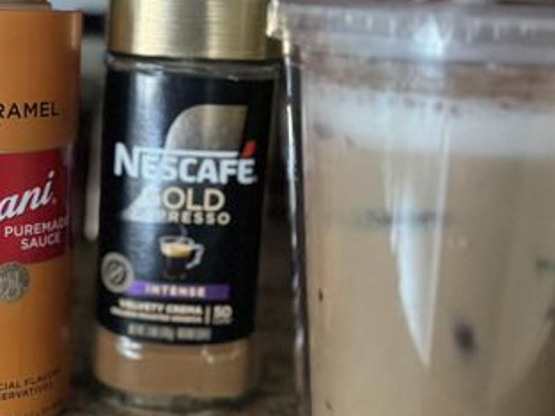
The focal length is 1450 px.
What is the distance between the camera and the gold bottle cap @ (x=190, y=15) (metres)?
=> 0.488
